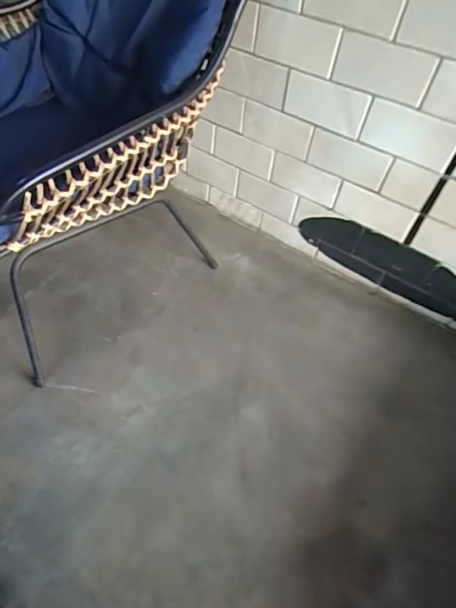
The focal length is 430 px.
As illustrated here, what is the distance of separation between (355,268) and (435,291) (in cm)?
20.0

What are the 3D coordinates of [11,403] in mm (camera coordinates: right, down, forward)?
(-509, 234, 953)

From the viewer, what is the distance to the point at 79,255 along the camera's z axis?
1.191 meters

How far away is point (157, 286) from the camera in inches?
46.30

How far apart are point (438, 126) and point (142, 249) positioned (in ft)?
2.546

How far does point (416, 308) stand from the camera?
1.164m

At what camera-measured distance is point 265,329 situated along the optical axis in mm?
1123

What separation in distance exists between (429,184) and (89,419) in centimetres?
88.8

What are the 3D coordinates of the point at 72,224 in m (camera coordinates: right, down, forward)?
(-0.310, -0.154, 0.832)

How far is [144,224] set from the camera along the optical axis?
1294mm

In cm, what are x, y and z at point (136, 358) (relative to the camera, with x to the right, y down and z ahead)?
(-23.0, 13.8, 104.2)

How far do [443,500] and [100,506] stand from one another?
668 millimetres

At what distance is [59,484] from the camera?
0.840 m

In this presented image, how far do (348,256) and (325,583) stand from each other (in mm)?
764

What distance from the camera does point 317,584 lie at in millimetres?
813

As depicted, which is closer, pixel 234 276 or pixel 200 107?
pixel 200 107

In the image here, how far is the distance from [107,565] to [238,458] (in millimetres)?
331

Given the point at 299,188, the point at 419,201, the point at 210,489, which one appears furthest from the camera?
the point at 299,188

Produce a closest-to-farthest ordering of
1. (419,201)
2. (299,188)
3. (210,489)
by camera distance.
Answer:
(210,489), (419,201), (299,188)

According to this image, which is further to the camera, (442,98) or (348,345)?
(348,345)

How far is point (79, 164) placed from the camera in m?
0.685

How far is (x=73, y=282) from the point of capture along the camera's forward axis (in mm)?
1177

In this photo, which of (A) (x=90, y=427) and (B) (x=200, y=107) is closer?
(B) (x=200, y=107)
